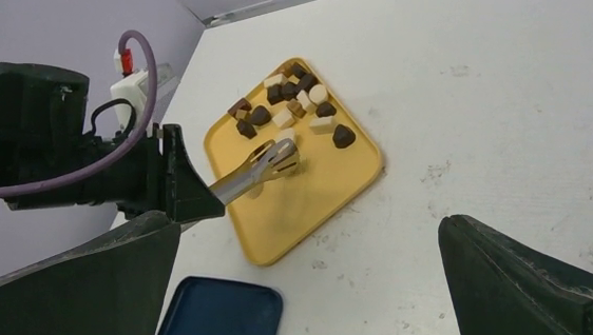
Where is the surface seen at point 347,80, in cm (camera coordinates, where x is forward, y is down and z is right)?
(67.1, -12.8, 7.6)

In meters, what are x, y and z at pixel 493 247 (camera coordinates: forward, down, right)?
(0.109, 0.019, 0.048)

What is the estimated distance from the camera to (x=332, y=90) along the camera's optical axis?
0.680m

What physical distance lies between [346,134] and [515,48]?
228mm

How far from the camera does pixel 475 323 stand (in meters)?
0.119

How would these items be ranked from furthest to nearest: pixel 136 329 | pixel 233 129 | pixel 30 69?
1. pixel 233 129
2. pixel 30 69
3. pixel 136 329

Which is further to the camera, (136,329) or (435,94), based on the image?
(435,94)

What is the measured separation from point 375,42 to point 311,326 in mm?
413

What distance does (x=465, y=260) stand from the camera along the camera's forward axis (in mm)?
126

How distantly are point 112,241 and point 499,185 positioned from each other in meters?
0.433

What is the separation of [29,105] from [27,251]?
1.704ft

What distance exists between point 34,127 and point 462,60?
0.475 metres

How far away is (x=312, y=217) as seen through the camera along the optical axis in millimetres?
580

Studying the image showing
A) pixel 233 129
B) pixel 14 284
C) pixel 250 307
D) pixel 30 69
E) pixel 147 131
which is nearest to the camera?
pixel 14 284

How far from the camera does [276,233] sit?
602mm

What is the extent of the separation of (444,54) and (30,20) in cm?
67.3

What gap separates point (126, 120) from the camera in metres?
0.435

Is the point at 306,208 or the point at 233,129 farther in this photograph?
the point at 233,129

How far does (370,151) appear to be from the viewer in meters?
0.579

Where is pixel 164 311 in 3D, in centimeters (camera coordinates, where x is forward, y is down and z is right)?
(64.6, 20.1, -18.4)

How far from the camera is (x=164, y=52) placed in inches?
38.62

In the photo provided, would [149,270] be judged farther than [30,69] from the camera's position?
No

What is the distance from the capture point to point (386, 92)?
0.616 m
